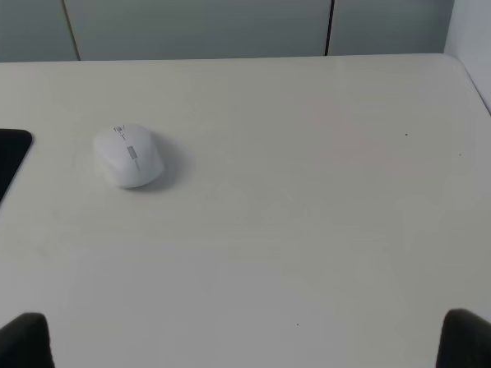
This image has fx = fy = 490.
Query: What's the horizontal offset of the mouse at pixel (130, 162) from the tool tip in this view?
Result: Best guess: 9.5 centimeters left.
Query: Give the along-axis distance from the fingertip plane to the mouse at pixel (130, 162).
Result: 35.2 centimeters from the fingertips.
